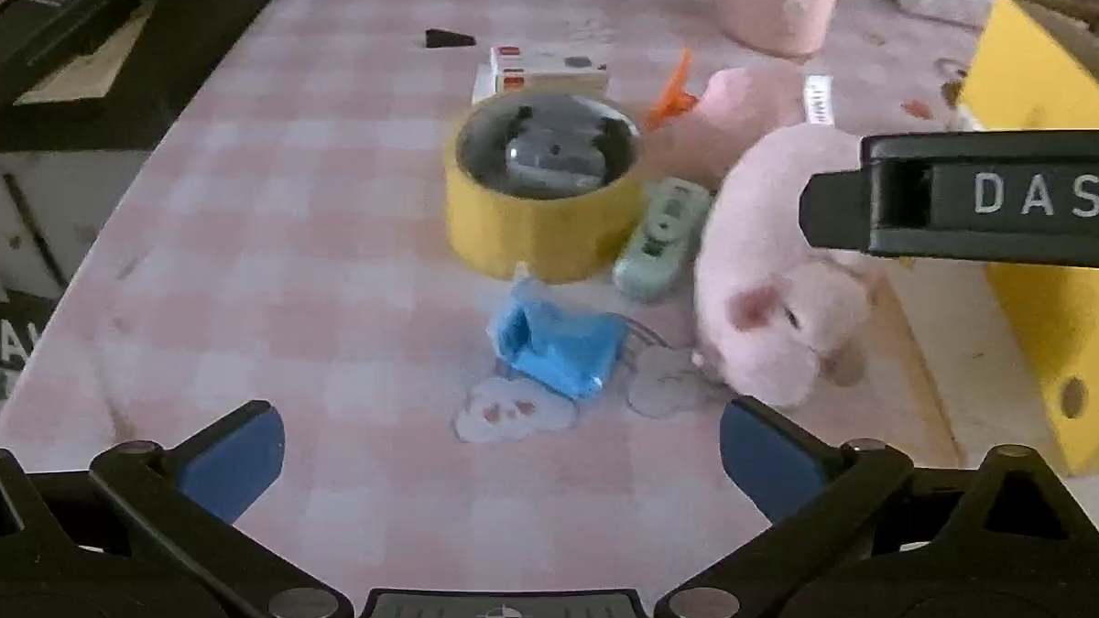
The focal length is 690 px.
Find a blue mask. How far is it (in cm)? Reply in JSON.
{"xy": [560, 345], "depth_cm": 22.9}
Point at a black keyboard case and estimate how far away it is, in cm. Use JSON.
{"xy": [74, 12], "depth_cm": 37.6}
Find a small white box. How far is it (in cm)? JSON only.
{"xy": [549, 71], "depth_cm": 32.3}
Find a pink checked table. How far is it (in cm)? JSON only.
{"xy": [282, 177], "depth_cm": 32.5}
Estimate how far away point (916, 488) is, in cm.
7.9
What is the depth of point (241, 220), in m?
0.302
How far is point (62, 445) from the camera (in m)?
0.209
